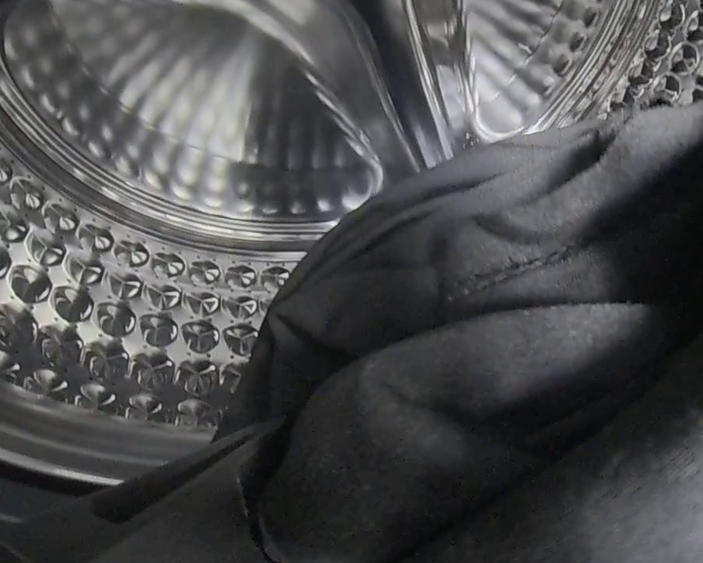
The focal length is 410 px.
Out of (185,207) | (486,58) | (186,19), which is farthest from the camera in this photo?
(185,207)

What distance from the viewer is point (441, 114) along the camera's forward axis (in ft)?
0.909

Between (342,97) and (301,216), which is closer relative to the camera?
(342,97)

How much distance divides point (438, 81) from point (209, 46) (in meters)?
0.152

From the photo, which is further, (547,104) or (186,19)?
(547,104)

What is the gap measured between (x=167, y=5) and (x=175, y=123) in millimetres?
80

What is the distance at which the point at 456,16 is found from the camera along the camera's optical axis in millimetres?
222

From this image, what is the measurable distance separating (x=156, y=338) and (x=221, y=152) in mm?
134

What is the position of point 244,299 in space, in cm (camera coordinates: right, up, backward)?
(-7.8, -1.4, -30.8)

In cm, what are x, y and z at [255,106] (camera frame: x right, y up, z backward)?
(-7.0, 11.6, -26.8)

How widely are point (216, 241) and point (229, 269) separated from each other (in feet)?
0.091

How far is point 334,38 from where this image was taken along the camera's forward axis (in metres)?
0.224

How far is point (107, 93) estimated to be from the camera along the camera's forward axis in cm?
24.2

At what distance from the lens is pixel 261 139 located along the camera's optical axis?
0.291 metres

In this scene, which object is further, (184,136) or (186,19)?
(184,136)

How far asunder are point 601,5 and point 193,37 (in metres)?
0.305

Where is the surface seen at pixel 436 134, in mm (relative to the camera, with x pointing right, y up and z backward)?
(61, 110, -289)

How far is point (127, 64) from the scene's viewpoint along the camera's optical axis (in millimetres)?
232

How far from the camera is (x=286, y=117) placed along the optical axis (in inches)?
10.90

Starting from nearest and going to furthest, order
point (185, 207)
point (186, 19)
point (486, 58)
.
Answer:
point (186, 19) < point (486, 58) < point (185, 207)

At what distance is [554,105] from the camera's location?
0.982 ft

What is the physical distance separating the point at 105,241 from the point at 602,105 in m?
0.402

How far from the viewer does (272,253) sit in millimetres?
345
